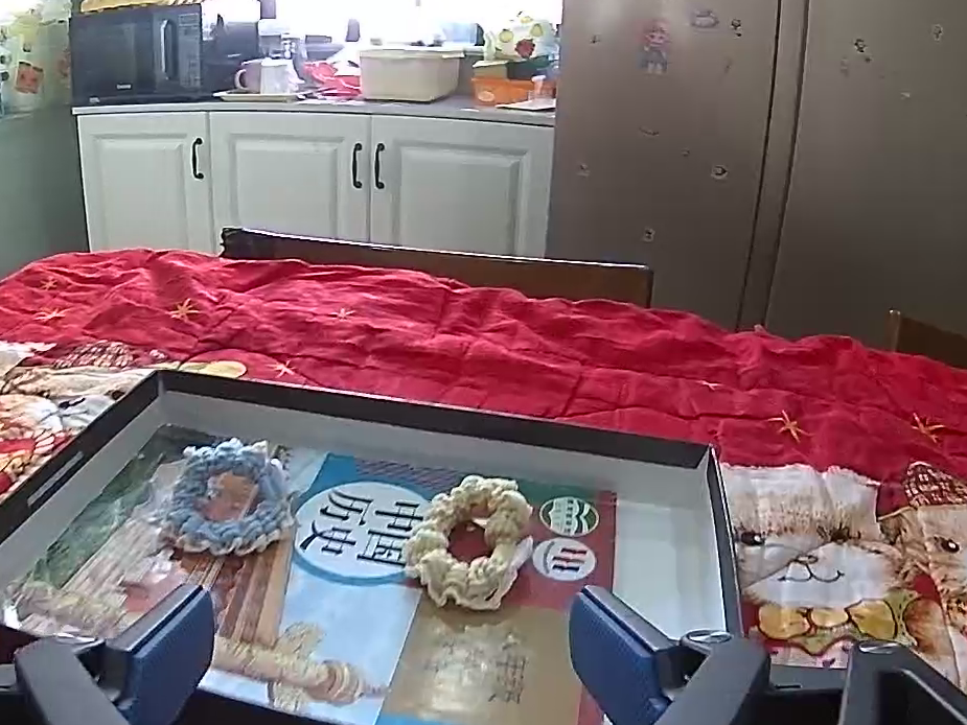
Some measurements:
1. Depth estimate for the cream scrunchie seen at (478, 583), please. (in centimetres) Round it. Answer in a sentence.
That's 32 cm.
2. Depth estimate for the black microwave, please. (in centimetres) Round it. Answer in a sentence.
That's 192 cm.
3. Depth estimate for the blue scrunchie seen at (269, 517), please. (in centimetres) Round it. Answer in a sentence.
That's 36 cm.
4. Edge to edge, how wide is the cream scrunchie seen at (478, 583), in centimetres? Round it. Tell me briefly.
Maybe 5 cm.
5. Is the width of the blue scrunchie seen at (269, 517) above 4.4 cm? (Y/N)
Y
